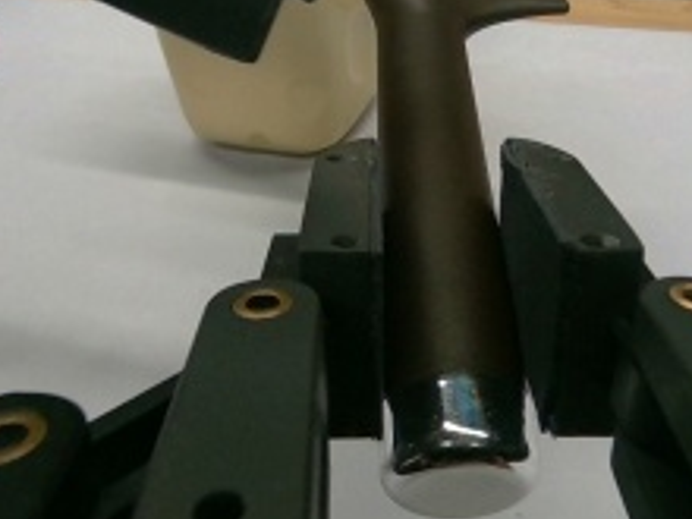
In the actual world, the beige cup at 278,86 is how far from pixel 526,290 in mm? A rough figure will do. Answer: 220 millimetres
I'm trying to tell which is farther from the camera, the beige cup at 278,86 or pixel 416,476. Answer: the beige cup at 278,86
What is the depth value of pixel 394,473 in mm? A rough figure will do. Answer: 83 millimetres
